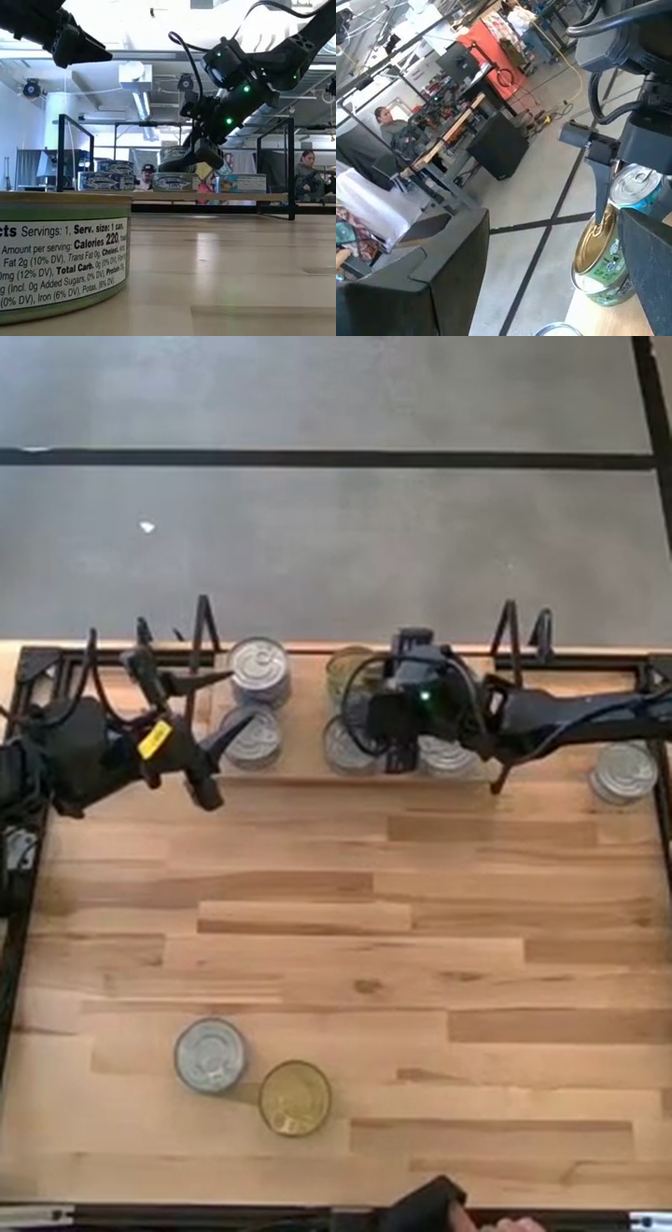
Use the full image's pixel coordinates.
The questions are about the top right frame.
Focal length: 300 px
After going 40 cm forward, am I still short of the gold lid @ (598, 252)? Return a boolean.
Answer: false
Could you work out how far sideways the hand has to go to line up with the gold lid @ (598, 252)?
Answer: My estimate is 66 mm to the right.
